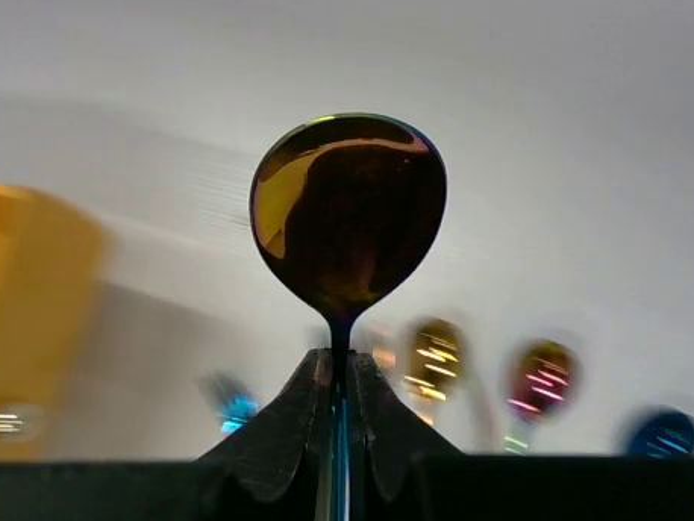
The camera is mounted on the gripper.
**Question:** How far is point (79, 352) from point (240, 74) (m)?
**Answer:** 0.247 meters

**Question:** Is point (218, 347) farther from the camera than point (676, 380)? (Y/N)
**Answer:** Y

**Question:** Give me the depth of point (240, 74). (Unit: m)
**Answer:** 0.473 meters

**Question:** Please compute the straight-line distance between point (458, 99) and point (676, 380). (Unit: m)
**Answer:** 0.235 meters

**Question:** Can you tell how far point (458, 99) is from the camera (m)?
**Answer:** 0.432 meters

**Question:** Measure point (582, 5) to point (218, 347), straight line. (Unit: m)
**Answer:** 0.358 meters

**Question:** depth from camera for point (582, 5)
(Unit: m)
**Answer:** 0.433 meters

